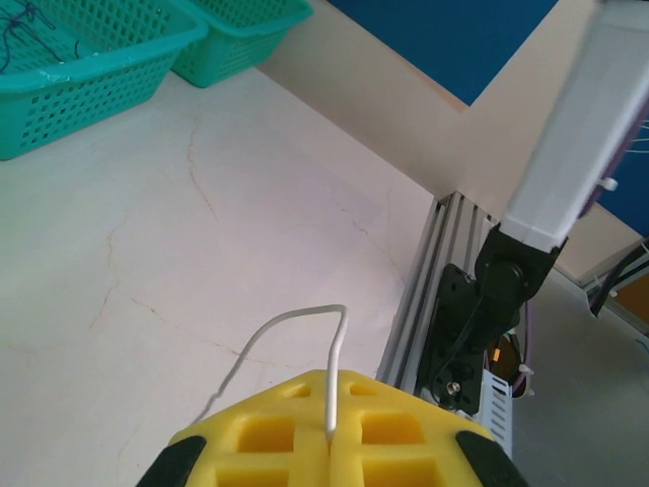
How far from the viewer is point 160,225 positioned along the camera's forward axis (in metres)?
0.36

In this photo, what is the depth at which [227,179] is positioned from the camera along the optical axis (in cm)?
44.3

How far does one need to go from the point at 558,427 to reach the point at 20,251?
1.807 feet

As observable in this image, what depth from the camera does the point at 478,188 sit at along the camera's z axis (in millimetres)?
689

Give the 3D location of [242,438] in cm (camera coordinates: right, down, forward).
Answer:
(-1.4, 3.4, 6.8)

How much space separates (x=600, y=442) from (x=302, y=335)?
0.39 metres

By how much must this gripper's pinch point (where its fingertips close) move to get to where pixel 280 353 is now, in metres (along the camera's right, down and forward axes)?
(-0.040, 0.059, 0.246)

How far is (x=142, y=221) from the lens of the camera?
1.170 ft

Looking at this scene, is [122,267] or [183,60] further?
[183,60]

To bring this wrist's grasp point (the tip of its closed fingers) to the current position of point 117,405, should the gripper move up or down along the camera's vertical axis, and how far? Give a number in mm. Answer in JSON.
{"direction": "down", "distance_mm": 72}

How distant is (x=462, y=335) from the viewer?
1.372 feet

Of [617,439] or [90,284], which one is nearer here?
[90,284]

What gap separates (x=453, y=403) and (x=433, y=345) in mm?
63

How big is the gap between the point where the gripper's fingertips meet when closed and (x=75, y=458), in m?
0.22

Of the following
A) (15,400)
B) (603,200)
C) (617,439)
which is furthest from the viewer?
(603,200)

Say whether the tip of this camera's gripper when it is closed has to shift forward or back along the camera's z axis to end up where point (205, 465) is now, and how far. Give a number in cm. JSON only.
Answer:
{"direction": "back", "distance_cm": 3.7}

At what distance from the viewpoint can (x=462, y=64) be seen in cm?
59.3

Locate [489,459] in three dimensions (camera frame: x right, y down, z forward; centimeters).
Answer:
(2.4, 3.1, 5.7)

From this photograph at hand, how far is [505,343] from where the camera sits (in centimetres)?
48.9

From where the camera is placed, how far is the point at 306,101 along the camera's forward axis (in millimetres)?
711

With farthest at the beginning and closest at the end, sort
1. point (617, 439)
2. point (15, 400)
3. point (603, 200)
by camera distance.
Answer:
point (603, 200), point (617, 439), point (15, 400)

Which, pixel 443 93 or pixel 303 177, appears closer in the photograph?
pixel 303 177

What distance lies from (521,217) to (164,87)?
43.3cm

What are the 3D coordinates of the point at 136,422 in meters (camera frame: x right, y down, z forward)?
(-0.123, 0.117, 0.258)

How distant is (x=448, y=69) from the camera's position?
604 mm

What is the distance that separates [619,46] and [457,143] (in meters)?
0.39

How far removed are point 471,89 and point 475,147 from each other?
0.09 meters
